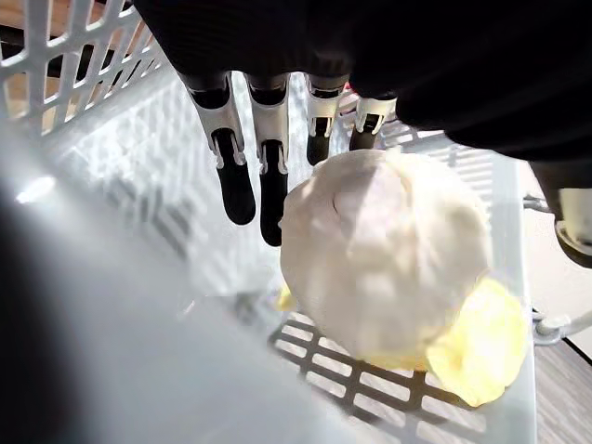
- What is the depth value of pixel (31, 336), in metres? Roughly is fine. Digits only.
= 0.13
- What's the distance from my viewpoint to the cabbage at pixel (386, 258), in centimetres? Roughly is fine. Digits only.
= 10
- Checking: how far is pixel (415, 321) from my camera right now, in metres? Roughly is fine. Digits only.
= 0.10
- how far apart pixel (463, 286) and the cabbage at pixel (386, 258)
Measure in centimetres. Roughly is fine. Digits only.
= 3
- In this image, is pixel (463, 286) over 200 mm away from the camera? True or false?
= false
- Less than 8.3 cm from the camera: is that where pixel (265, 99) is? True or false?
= false
